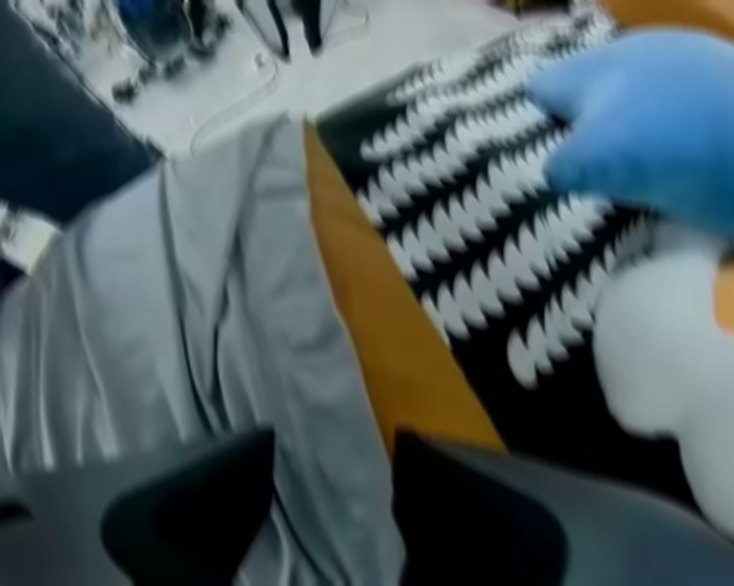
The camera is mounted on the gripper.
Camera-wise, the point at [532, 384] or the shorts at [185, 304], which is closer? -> shorts at [185, 304]
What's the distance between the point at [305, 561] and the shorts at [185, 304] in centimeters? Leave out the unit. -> 14.9
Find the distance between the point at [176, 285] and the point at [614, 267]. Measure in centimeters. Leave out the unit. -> 31.7
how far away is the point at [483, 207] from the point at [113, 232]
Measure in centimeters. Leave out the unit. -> 31.1
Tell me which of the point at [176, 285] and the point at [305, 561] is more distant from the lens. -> point at [176, 285]
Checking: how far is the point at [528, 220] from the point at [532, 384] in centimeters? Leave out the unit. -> 13.4
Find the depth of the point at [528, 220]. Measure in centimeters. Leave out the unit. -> 23.3
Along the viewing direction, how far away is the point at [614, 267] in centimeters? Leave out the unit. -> 20.2
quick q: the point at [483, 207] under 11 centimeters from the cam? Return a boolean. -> False
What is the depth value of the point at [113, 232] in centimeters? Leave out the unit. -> 17.9
